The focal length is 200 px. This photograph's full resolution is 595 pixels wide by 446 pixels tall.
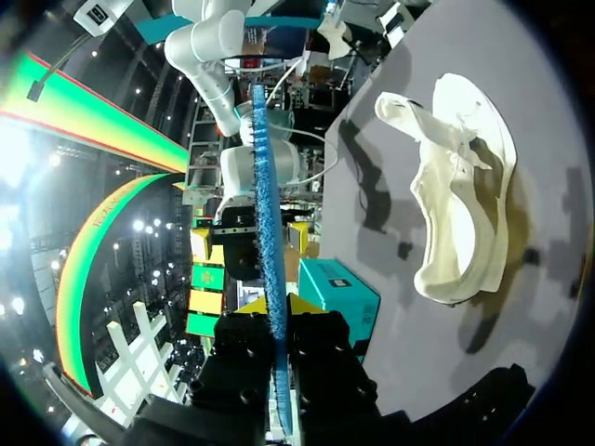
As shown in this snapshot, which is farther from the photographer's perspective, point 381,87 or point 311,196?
point 311,196

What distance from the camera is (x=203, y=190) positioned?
7.481 ft

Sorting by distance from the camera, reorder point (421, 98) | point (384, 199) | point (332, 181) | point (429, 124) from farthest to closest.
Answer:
point (332, 181), point (384, 199), point (421, 98), point (429, 124)

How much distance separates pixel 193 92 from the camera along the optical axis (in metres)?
5.444

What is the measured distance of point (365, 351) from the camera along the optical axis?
414 mm

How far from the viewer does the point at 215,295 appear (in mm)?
6042

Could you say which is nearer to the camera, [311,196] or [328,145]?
[328,145]

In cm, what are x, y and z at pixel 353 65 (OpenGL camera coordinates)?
(89.8, 226.0, -205.5)

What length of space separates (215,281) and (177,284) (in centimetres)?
163.3

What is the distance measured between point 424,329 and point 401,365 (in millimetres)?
108

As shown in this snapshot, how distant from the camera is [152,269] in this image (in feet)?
15.986

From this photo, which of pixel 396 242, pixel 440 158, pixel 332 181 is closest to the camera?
pixel 440 158

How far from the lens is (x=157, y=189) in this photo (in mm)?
4987

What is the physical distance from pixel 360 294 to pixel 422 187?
13.01 inches

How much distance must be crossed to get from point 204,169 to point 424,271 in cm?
251.5

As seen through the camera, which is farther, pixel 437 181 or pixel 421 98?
pixel 421 98

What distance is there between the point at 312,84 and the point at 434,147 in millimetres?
2957

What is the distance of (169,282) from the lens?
18.715 feet

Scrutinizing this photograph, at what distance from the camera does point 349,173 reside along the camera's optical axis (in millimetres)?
656

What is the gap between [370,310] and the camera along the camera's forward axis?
405 millimetres

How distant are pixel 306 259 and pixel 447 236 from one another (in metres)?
0.583

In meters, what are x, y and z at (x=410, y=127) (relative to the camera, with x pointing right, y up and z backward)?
(0.125, 0.099, -0.161)

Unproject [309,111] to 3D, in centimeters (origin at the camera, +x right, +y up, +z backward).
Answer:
(24.0, 150.7, -235.3)
